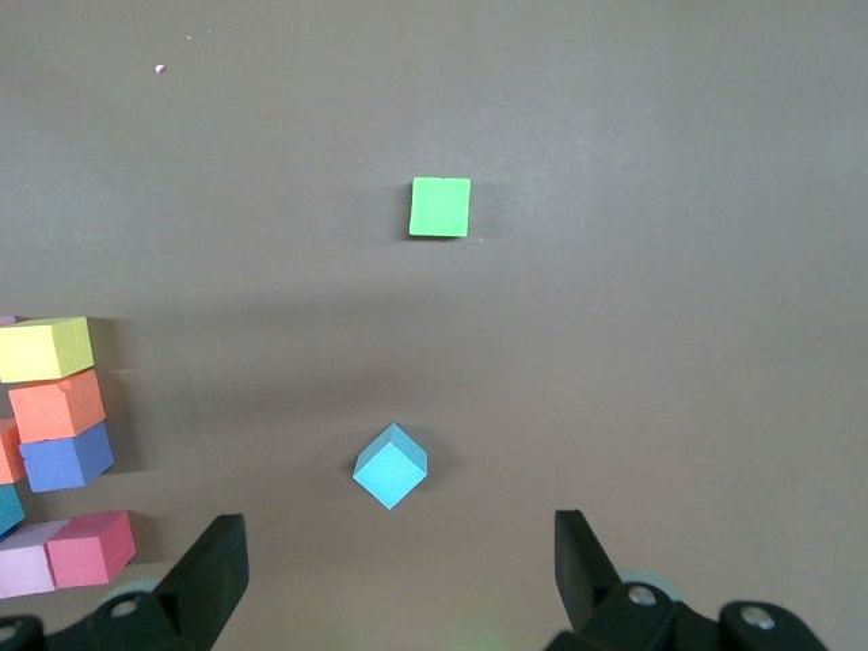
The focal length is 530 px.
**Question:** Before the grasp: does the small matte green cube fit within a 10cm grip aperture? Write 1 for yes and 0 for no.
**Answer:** 1

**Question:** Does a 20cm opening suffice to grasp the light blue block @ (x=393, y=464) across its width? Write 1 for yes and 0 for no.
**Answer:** 1

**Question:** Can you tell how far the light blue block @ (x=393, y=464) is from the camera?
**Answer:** 59cm

